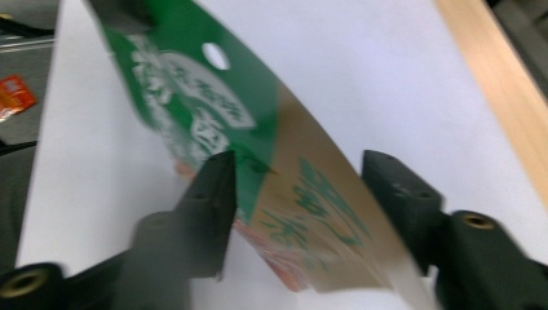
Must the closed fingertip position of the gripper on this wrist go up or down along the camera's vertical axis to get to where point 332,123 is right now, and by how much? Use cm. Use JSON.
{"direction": "up", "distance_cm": 4.1}

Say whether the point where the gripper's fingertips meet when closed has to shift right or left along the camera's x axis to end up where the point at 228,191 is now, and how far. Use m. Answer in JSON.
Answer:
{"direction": "left", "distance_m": 0.023}

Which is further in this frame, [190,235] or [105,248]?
[105,248]

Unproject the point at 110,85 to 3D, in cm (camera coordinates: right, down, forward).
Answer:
(-18.6, -7.9, 31.9)

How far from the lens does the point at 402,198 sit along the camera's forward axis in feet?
0.234

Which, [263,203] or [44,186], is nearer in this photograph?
[263,203]

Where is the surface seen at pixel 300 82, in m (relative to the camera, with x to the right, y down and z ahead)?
(0.032, -0.086, 0.331)

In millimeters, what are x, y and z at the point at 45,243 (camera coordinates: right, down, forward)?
(-206, 80, 252)

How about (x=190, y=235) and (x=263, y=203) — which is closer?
(x=190, y=235)

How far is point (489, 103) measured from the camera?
325mm

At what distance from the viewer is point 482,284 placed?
0.048 m

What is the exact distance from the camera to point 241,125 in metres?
0.116

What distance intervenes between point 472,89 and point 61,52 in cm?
49.4

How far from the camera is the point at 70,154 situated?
286 millimetres

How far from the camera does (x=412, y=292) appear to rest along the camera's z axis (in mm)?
74

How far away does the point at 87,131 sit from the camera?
11.66 inches

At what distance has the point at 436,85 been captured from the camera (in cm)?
33.3

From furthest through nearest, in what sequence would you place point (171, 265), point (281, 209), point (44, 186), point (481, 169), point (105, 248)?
point (481, 169)
point (44, 186)
point (105, 248)
point (281, 209)
point (171, 265)

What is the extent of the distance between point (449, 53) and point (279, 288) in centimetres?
34.4

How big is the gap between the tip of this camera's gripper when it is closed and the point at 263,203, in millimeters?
43

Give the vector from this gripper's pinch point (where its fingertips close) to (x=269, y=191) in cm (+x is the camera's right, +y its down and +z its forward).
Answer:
(-1.1, 1.1, 2.3)

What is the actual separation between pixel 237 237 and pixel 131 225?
99 millimetres

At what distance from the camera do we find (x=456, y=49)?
354 mm

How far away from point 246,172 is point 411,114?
0.253m

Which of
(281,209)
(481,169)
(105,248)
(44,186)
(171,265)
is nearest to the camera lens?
(171,265)

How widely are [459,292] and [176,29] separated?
0.116 m

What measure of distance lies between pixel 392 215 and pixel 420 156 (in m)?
0.253
